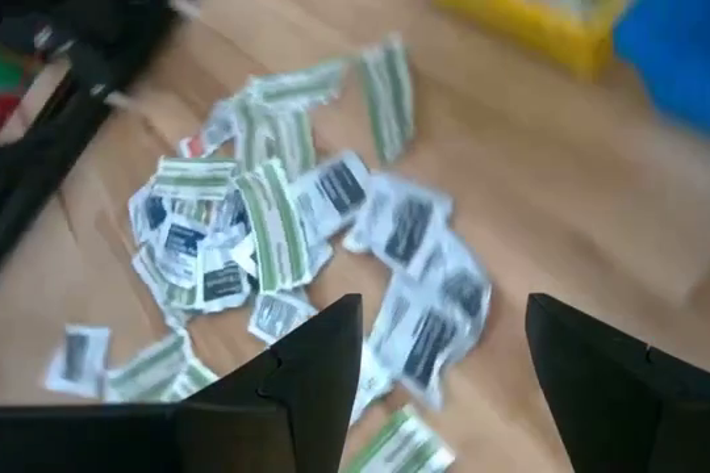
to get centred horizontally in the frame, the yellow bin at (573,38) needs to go left.
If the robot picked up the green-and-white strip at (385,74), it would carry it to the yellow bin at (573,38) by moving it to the right in the frame.
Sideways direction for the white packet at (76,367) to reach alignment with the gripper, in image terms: right.
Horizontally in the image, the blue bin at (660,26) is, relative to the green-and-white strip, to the right.
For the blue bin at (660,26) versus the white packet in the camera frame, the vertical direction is up.
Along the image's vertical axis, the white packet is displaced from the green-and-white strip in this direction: down.
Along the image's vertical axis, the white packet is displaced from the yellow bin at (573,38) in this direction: down.
